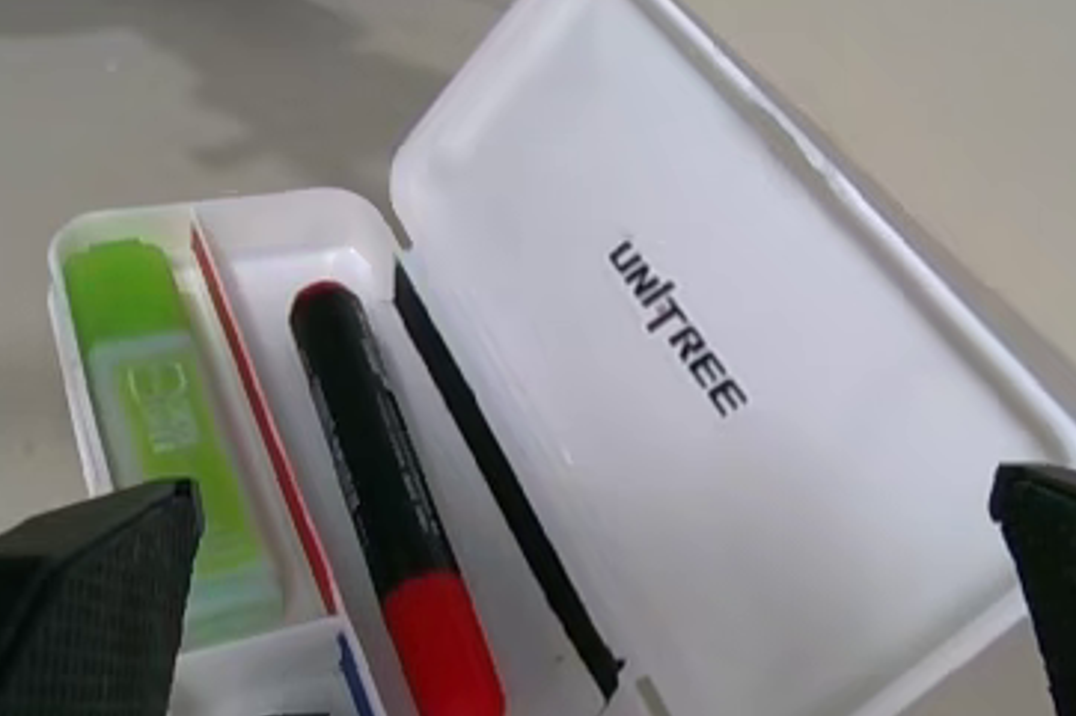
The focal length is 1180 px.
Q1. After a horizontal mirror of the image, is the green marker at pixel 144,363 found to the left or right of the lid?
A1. Right.

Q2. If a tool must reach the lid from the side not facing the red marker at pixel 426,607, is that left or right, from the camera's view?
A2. Right.

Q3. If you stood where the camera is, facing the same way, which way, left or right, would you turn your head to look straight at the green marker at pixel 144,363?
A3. Left.

